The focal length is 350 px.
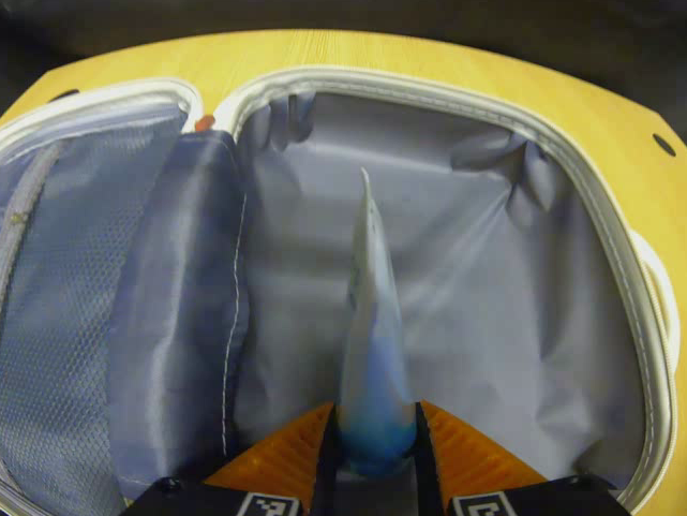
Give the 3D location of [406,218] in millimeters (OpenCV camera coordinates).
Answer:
(38, -27, 202)

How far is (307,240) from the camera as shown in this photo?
186 mm

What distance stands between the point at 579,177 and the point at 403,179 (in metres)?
0.113

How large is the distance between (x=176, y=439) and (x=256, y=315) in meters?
0.087

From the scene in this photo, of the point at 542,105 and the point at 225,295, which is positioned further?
the point at 542,105

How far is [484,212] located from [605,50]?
462mm

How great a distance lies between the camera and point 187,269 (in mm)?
103

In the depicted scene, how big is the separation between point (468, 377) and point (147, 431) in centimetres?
14.9

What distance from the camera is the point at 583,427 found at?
0.127 meters

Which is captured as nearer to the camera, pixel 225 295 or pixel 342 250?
pixel 225 295

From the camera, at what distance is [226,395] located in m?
0.106

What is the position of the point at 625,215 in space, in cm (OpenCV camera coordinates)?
(27.5, -5.1, 24.7)

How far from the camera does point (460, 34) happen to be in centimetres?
34.1

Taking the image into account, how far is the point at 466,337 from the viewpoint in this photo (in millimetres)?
169

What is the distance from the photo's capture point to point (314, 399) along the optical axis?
0.146m

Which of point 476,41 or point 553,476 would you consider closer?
point 553,476

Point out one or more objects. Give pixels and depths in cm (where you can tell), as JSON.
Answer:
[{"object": "blue tube", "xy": [372, 335]}, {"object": "suitcase", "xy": [449, 227], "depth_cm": 20.0}]

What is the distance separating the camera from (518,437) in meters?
0.140
